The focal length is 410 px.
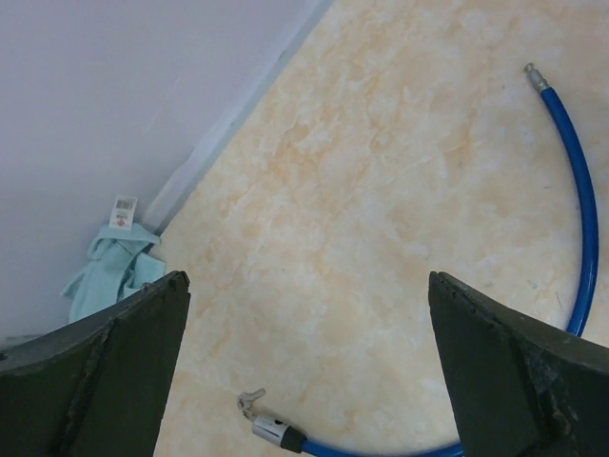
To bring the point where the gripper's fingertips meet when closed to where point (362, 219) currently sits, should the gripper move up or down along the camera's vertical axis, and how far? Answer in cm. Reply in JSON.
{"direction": "up", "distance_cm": 2.9}

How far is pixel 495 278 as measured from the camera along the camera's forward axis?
388mm

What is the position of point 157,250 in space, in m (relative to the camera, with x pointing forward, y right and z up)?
(0.606, -0.217, -0.033)

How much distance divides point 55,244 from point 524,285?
55.9 centimetres

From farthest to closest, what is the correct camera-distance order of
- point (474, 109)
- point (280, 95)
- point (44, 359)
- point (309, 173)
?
point (280, 95)
point (309, 173)
point (474, 109)
point (44, 359)

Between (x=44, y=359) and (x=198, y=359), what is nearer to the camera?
(x=44, y=359)

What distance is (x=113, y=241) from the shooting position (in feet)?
1.892

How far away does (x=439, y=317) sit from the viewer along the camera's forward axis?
135 millimetres

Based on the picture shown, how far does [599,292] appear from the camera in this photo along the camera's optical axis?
34.8 centimetres

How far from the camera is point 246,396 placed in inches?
19.73

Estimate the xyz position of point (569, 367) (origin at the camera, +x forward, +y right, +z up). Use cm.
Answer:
(6.8, 4.4, -2.3)

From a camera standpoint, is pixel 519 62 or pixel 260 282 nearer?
pixel 519 62

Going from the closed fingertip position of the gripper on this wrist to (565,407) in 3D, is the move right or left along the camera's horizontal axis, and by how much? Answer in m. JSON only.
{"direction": "right", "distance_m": 0.043}

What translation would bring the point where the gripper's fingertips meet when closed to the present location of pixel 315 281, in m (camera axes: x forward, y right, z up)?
(0.328, 0.012, -0.042)

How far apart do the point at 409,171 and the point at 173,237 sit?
0.347 m

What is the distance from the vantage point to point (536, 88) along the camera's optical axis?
39.0 cm

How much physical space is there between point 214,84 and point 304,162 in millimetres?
159

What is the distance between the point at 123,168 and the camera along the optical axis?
1.731 ft

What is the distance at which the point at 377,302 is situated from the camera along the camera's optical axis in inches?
17.30

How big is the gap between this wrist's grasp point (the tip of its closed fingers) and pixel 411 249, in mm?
301

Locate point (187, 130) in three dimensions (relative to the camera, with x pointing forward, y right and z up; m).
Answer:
(0.556, -0.158, 0.132)

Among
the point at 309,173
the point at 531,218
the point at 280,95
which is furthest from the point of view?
the point at 280,95

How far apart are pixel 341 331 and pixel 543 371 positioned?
390 mm

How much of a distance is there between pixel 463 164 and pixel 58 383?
1.347 ft

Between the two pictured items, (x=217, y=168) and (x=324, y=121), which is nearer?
(x=324, y=121)

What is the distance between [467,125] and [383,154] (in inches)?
3.63

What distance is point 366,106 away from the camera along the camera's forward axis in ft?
1.562
